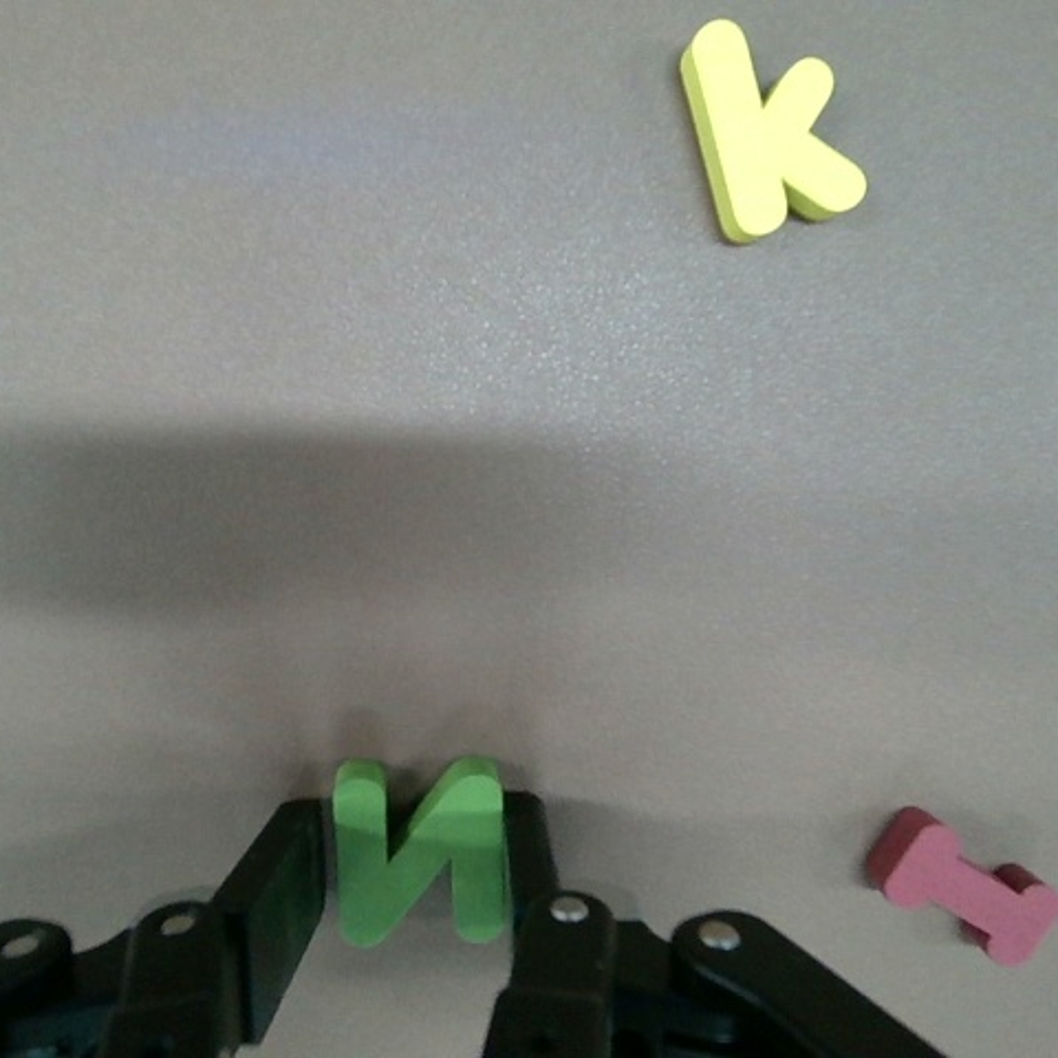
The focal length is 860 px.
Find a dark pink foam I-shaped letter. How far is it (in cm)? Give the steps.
Position in the image: (964, 882)
Edges: (877, 838), (1044, 936)
Apparent size = √((1044 - 877)² + (936 - 838)²) = 194 px
Real size ≈ 3.4 cm
Depth = focal length × real size / apparent size = 860 × 3.4 / 194 = 15.1 cm
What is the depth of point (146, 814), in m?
0.151
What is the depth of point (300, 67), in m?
0.136
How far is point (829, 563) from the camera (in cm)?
15.0
